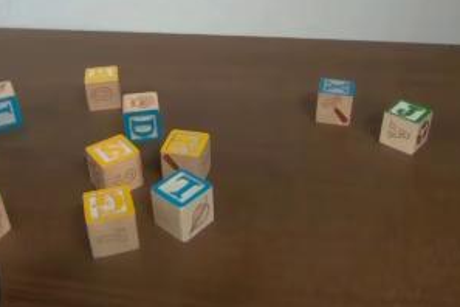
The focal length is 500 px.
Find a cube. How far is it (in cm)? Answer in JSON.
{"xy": [110, 210], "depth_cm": 31.4}
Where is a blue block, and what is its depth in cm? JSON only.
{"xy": [0, 110], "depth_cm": 44.3}
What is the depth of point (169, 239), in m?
0.333
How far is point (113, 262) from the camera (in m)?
0.316
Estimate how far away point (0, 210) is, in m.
0.331
